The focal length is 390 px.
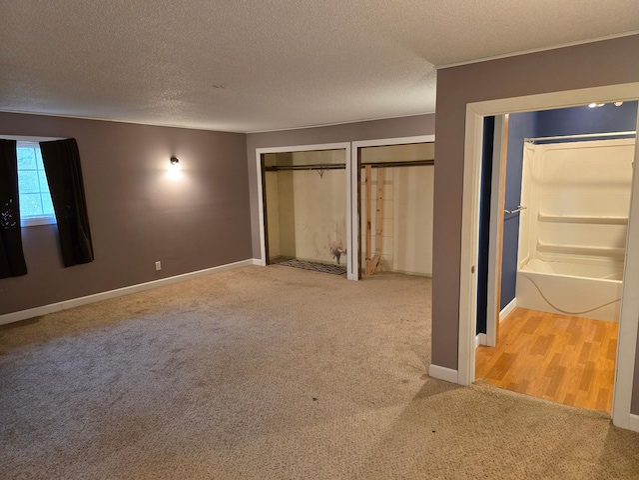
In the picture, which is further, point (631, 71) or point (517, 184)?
point (517, 184)

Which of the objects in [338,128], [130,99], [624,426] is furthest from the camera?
[338,128]

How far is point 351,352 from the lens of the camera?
3.30m

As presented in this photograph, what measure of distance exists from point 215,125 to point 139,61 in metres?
3.08

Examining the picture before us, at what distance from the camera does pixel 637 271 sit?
2107 mm

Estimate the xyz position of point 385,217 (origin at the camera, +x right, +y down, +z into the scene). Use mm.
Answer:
(1038, -351, 6055)

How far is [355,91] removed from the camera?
336 cm

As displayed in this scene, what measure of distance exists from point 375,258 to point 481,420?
373 cm

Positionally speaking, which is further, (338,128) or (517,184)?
(338,128)

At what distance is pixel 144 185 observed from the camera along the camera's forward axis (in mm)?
5148

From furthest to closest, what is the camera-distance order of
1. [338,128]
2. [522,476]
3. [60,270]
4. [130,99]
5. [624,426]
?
[338,128] → [60,270] → [130,99] → [624,426] → [522,476]

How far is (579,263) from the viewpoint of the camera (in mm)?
4887

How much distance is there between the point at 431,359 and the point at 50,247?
423cm

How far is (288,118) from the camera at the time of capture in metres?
4.86

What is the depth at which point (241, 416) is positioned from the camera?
96.3 inches

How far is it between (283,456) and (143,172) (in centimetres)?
425

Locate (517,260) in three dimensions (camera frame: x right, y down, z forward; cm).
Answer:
(222, 23, 434)

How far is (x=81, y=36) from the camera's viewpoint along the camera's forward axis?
1957 mm

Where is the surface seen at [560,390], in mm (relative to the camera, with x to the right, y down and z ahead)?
(1696, 1057, 2723)

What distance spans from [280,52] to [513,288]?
11.7ft

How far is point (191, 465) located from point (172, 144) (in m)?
4.42

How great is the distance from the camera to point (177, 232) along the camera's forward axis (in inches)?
220

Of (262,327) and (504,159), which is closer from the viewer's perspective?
(504,159)
